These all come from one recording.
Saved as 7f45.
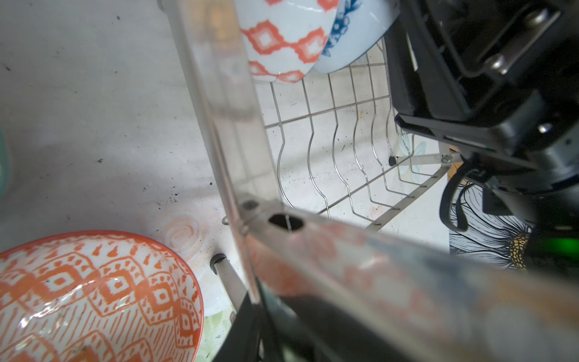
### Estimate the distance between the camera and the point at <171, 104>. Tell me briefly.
16.9 centimetres.

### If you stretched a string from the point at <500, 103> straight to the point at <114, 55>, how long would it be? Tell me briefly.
It comes to 23.5 centimetres.

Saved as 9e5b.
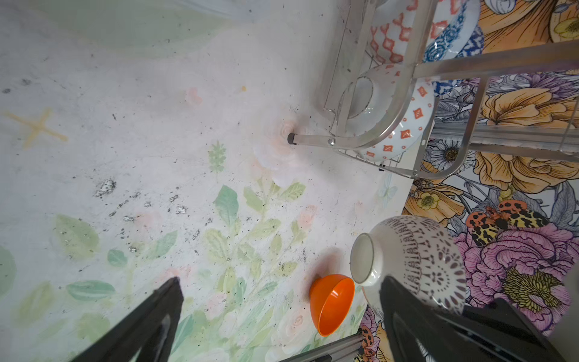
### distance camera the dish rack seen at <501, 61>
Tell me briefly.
The depth is 14.0 centimetres.

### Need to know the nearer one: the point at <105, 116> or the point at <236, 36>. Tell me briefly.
Looks like the point at <105, 116>.

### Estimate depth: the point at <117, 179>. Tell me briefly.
Maybe 18.9 centimetres.

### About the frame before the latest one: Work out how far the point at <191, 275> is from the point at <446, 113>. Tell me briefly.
~17.0 centimetres

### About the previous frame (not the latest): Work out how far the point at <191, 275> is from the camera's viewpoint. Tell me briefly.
12.7 centimetres or so.

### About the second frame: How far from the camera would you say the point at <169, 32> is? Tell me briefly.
The point at <169, 32> sits about 18.9 centimetres away.

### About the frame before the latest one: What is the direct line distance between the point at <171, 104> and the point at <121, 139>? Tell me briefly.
That's roughly 4.4 centimetres.

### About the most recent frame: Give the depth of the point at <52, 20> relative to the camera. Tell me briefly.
That's 14.6 centimetres.

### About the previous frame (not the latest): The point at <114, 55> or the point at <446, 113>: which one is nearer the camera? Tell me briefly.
The nearer one is the point at <446, 113>.

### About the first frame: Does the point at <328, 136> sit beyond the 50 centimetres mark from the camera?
No

